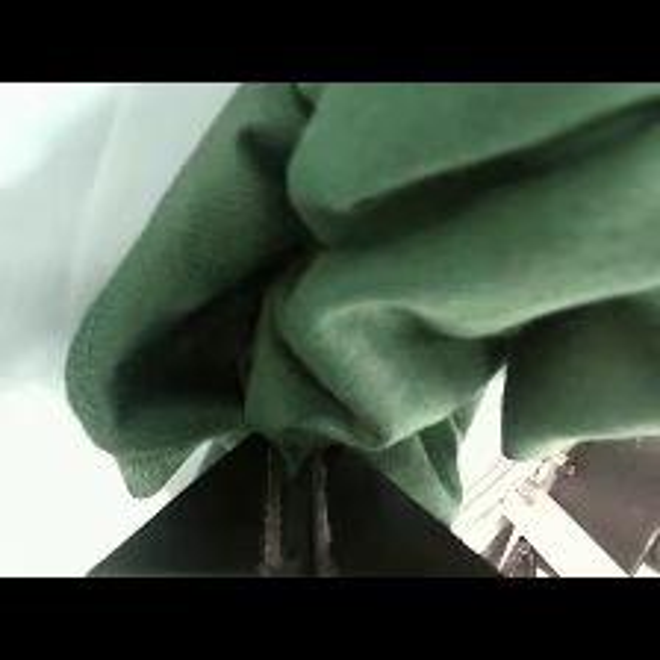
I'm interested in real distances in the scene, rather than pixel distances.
point [107, 151] to point [19, 316] dist ... 3.6 cm.
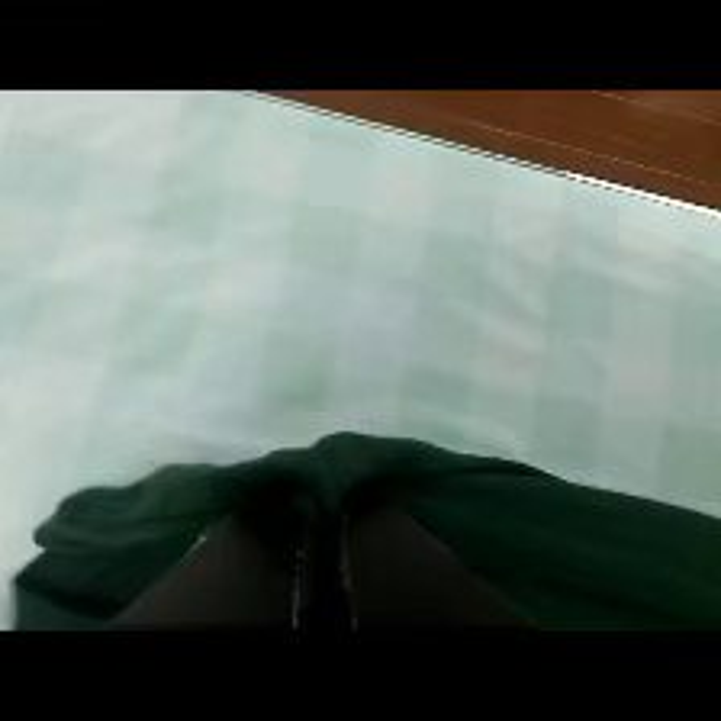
point [265, 194] to point [152, 468] dist ... 16.1 cm.
